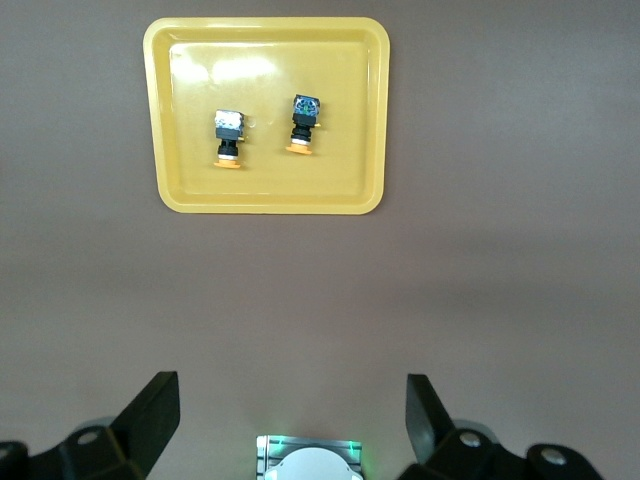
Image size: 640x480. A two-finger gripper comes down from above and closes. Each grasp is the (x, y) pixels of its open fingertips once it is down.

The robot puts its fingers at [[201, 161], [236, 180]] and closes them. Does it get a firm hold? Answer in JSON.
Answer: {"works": false, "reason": "slips"}

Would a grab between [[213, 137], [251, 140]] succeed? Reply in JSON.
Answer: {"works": true}

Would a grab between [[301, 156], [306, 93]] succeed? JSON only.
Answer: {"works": true}

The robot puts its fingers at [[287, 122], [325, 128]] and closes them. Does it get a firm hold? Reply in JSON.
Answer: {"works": true}

